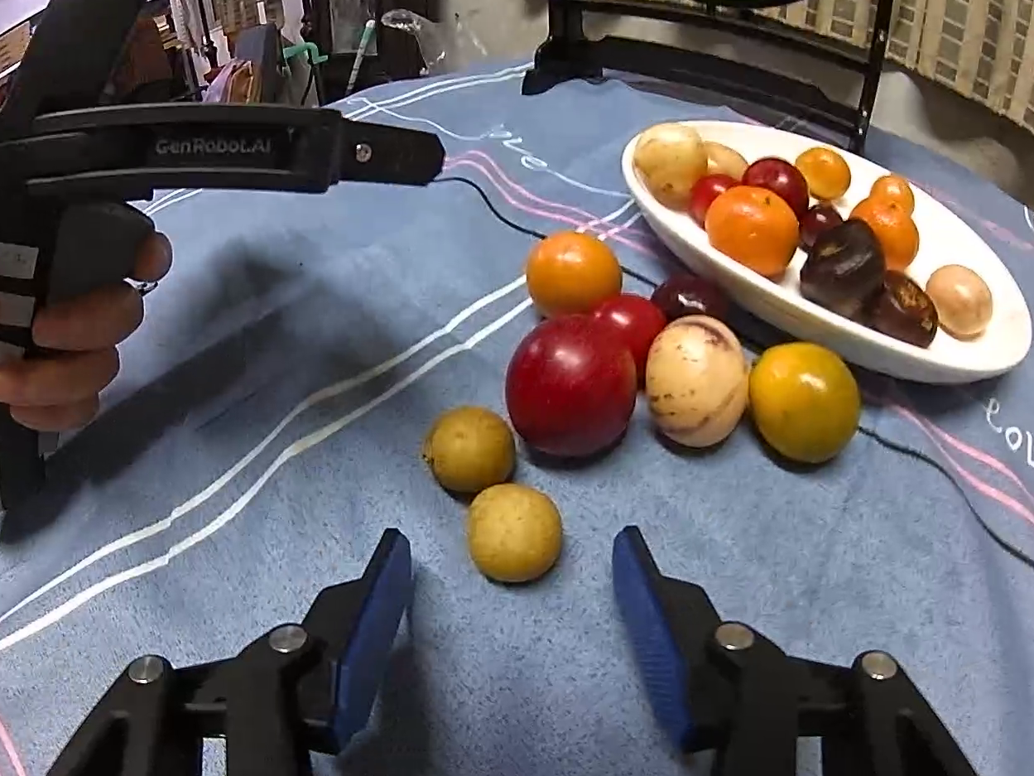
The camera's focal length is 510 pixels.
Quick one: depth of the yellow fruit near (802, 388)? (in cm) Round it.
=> Roughly 14 cm
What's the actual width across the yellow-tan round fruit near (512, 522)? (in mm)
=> Roughly 24 mm
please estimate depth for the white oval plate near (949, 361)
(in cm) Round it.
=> Roughly 14 cm
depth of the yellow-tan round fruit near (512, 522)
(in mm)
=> Roughly 125 mm
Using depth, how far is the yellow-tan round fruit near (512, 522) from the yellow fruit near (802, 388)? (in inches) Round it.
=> Roughly 4 in
